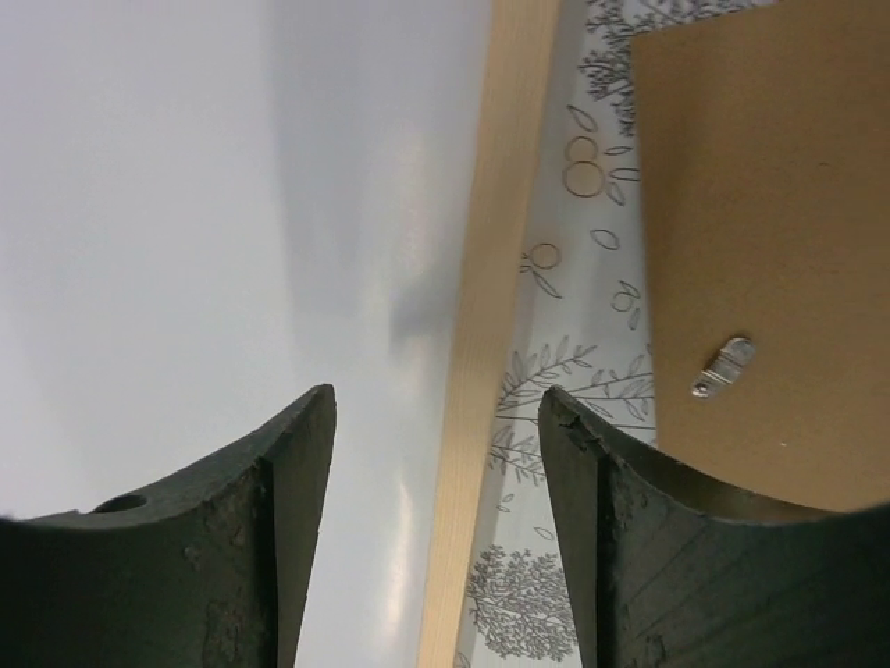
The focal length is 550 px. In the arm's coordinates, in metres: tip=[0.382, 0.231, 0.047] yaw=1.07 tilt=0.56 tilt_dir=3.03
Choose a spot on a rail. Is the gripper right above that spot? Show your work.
Rail: pixel (487, 279)
Spot straight below the gripper: (458, 353)
Gap right in the image ≈ 0.009 m
Gap up in the image ≈ 0.027 m
Image right, in the arm's axes = (cos(yaw), sin(yaw)) = (cos(1.07), sin(1.07)) = (0.480, 0.877)
Image up, in the arm's axes = (-sin(yaw), cos(yaw)) = (-0.877, 0.480)
Move = gap right × image right + gap up × image up = 0.009 × (0.480, 0.877) + 0.027 × (-0.877, 0.480) = (-0.019, 0.021) m
Goal = tip + move = (0.382, 0.231) + (-0.019, 0.021) = (0.363, 0.252) m
Length of the move = √((-0.019)² + 0.021²) = 0.028 m
Lined up (within 0.02 m)? 0.028 ≥ 0.02, so no
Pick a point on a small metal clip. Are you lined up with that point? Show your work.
Small metal clip: pixel (723, 366)
Spot straight below the gripper: (458, 353)
Gap right in the image ≈ 0.080 m
Gap up in the image ≈ 0.004 m
Image right, in the arm's axes = (cos(yaw), sin(yaw)) = (cos(1.07), sin(1.07)) = (0.480, 0.877)
Image up, in the arm's axes = (-sin(yaw), cos(yaw)) = (-0.877, 0.480)
Move = gap right × image right + gap up × image up = 0.080 × (0.480, 0.877) + 0.004 × (-0.877, 0.480) = (0.035, 0.072) m
Goal = tip + move = (0.382, 0.231) + (0.035, 0.072) = (0.417, 0.303) m
Length of the move = √(0.035² + 0.072²) = 0.080 m
Lined up (within 0.02 m)? 0.080 ≥ 0.02, so no
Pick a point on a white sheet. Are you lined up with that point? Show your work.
White sheet: pixel (209, 209)
Spot straight below the gripper: (458, 353)
Gap right in the image ≈ -0.084 m
Gap up in the image ≈ 0.045 m
Image right, in the arm's axes = (cos(yaw), sin(yaw)) = (cos(1.07), sin(1.07)) = (0.480, 0.877)
Image up, in the arm's axes = (-sin(yaw), cos(yaw)) = (-0.877, 0.480)
Move = gap right × image right + gap up × image up = -0.084 × (0.480, 0.877) + 0.045 × (-0.877, 0.480) = (-0.080, -0.052) m
Goal = tip + move = (0.382, 0.231) + (-0.080, -0.052) = (0.302, 0.179) m
Length of the move = √((-0.080)² + (-0.052)²) = 0.095 m
Lined up (within 0.02 m)? 0.095 ≥ 0.02, so no
